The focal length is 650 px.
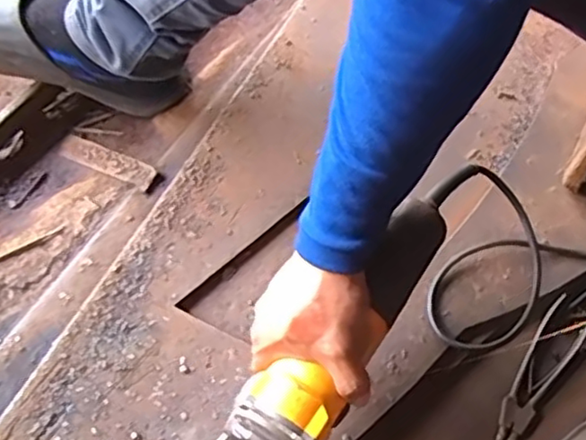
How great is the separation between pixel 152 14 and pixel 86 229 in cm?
21.4

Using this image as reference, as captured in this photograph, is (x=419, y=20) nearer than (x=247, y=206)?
Yes

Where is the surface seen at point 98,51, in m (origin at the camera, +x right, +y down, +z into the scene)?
(-0.175, -0.152, 0.619)

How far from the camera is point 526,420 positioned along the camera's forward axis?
538mm

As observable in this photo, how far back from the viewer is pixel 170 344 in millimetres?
568

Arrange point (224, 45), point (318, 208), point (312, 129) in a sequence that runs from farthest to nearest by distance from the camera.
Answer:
1. point (224, 45)
2. point (312, 129)
3. point (318, 208)

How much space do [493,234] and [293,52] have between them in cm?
29.1

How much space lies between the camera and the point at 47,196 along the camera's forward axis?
0.68 m

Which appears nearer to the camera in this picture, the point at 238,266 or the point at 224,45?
the point at 238,266

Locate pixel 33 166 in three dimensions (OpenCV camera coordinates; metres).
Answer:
(-0.266, -0.054, 0.704)

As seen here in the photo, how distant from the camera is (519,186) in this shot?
2.129ft

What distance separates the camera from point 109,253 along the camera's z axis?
62.9 centimetres

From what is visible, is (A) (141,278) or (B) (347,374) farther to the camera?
(A) (141,278)

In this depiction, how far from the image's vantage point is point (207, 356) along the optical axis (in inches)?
22.23

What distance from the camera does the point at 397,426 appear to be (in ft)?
1.79

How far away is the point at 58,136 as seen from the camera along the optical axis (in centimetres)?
72.4

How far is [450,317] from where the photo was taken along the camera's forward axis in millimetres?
580

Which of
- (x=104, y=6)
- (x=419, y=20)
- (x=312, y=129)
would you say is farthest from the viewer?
(x=312, y=129)

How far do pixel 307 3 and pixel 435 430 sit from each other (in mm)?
481

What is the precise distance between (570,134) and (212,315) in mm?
417

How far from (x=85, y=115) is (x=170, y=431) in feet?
1.22

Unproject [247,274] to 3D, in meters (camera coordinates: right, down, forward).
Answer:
(-0.042, 0.052, 0.609)

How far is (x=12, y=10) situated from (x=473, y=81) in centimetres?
46.2
